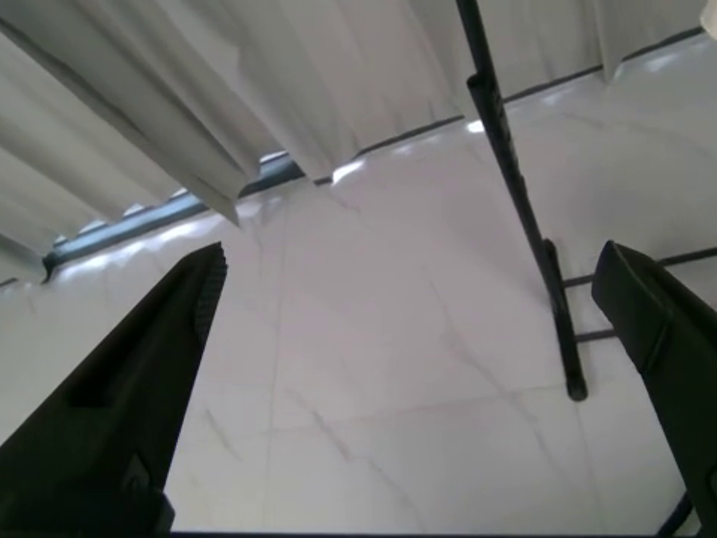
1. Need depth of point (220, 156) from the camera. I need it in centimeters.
Maybe 166.5 cm.
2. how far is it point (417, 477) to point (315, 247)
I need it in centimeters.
Roughly 77.9 cm.
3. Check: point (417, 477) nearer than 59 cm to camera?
no
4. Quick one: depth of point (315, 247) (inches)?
The camera is 62.6 in from point (315, 247).
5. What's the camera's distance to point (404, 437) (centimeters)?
Close to 117.4 cm.
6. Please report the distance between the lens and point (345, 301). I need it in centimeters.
That's 144.0 cm.
